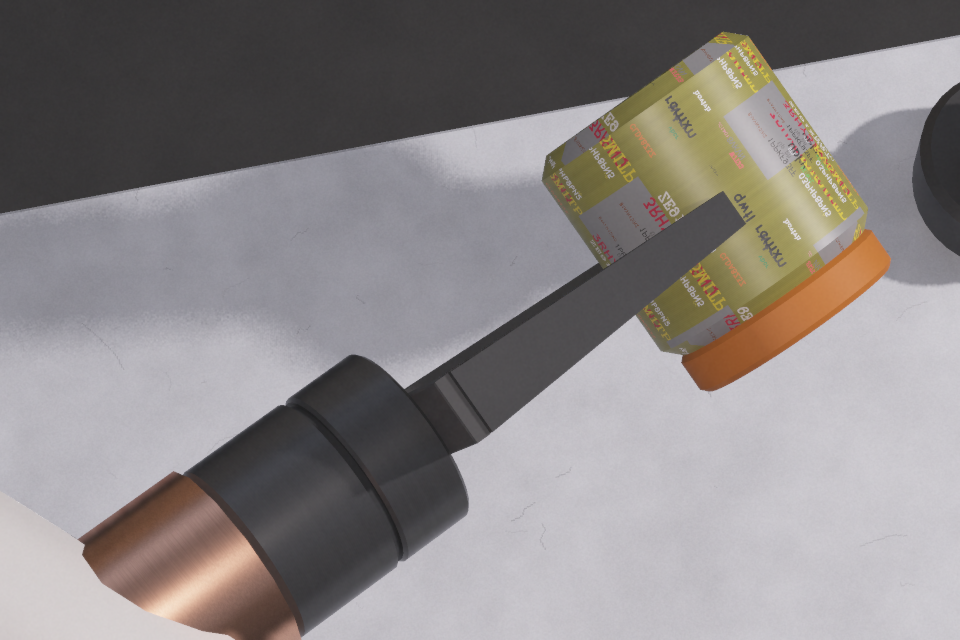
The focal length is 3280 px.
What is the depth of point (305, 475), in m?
1.007
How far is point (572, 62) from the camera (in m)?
2.249
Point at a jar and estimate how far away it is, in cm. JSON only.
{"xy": [766, 179], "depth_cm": 104.8}
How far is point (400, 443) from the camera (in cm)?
101.4
